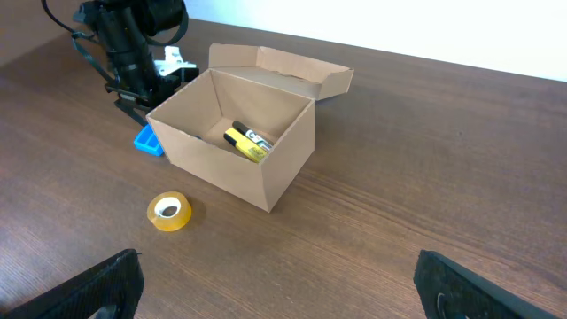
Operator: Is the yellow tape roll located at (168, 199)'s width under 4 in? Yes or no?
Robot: yes
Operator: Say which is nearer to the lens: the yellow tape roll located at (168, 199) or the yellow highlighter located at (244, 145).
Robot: The yellow tape roll is closer to the camera.
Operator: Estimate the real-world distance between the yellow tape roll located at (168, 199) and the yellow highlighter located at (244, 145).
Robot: The distance is about 14.2 cm.
